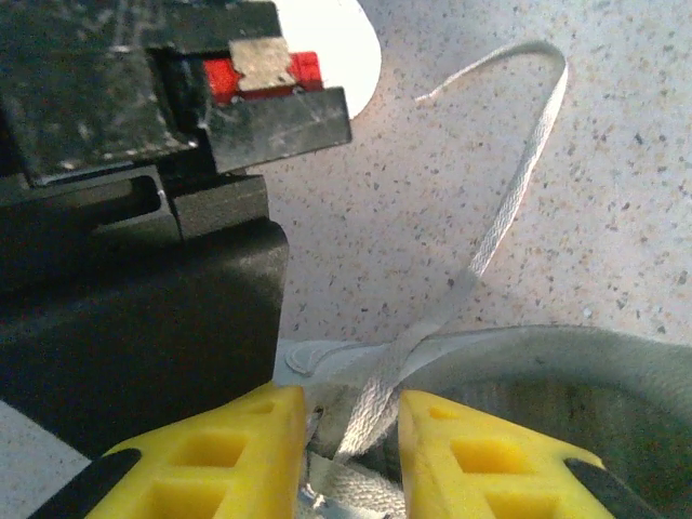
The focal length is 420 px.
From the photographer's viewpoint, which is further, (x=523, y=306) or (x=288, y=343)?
(x=288, y=343)

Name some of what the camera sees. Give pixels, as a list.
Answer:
- lace strand (508, 205)

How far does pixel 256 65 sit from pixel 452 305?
6.91 inches

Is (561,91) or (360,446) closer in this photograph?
(360,446)

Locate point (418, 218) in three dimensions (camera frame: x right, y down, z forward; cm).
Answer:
(4.0, -2.2, 23.1)

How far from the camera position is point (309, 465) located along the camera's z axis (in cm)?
10.7

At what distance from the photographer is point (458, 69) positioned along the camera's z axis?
0.794ft

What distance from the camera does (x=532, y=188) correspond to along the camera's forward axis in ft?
0.693

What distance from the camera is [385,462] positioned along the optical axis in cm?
11.2

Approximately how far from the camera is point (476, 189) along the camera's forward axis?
222 millimetres

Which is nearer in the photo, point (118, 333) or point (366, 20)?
point (118, 333)

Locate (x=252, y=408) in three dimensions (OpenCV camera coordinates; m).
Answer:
(-0.018, 0.029, 0.080)

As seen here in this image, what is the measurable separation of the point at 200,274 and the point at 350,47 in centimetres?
18.7

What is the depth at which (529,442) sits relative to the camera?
0.223 ft

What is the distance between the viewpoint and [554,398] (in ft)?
0.530

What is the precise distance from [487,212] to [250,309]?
164 millimetres

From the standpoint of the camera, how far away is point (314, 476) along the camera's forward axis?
4.17 inches

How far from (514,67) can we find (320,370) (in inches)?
7.81
